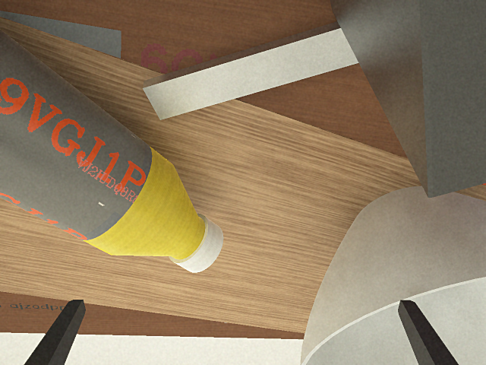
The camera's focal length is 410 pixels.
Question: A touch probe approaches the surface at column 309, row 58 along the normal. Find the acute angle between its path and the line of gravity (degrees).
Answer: 0

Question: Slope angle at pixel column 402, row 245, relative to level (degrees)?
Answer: 63

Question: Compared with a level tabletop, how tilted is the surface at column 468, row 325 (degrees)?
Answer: 60

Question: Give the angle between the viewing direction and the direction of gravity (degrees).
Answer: 46

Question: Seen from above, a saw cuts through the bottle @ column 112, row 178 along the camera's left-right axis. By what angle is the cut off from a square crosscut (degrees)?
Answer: 33

